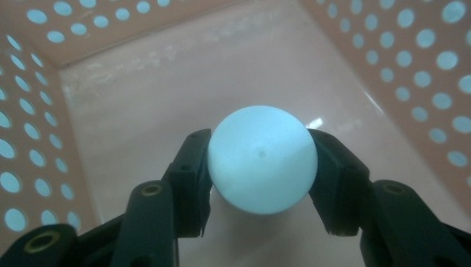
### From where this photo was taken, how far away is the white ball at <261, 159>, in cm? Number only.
7.5

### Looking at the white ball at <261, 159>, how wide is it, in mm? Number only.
35

